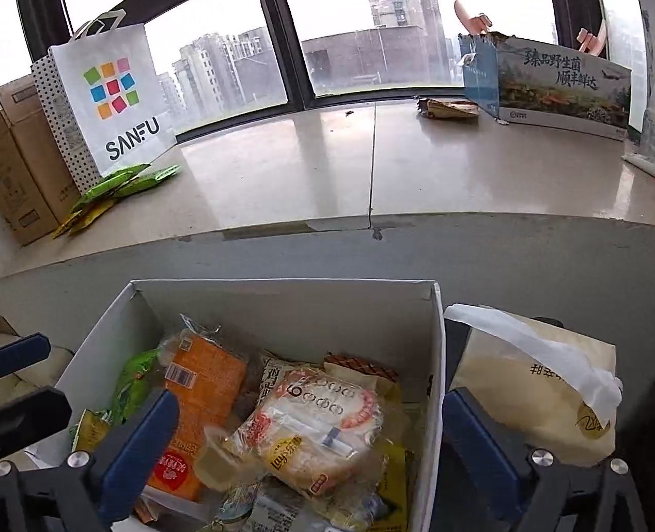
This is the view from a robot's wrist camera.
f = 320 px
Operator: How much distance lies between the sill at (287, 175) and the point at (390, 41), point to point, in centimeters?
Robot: roughly 52.5 cm
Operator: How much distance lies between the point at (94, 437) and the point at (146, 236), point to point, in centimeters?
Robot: roughly 23.2 cm
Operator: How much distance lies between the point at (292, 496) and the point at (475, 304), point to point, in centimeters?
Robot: roughly 23.8 cm
